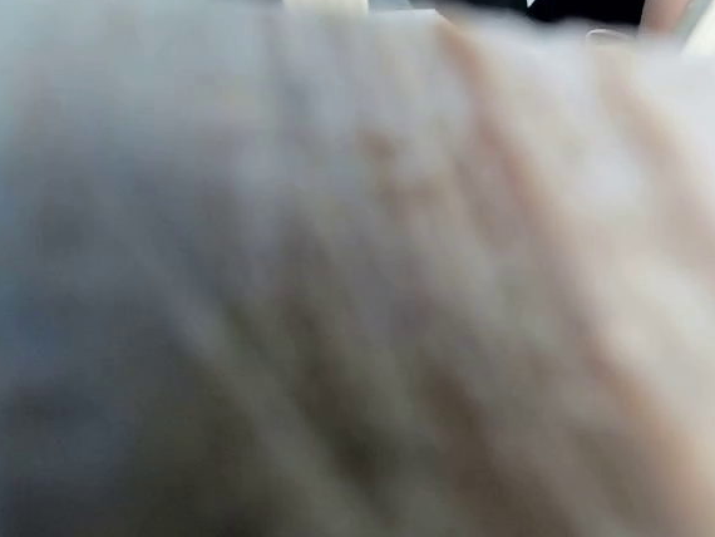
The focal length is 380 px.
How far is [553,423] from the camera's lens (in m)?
0.065

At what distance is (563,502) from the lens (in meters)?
0.059

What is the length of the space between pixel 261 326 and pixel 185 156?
45mm

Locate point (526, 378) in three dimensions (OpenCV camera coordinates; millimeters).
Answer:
(31, 20, 69)

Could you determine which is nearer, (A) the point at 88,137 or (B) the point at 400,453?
(B) the point at 400,453

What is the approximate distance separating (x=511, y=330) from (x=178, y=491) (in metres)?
0.063

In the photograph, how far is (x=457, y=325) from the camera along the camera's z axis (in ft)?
0.241

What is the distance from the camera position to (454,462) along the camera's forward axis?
0.197 ft

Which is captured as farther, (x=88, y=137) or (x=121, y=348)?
(x=88, y=137)

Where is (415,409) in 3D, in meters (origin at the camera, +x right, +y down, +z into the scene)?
(0.010, 0.024, 0.064)

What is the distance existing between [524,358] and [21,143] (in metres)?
0.113

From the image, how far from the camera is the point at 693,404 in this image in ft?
0.230

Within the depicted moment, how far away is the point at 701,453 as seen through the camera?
65 mm

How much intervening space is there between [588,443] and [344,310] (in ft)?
0.161

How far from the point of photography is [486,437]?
0.205ft

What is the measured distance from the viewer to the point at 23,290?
0.223ft

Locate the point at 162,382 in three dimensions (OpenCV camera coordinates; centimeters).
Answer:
(-3.2, 1.9, 6.2)

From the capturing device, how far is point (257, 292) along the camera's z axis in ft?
0.238

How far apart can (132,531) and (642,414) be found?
0.281 feet

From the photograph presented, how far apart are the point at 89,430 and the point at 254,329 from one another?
2.8cm

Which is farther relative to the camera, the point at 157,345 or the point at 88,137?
the point at 88,137
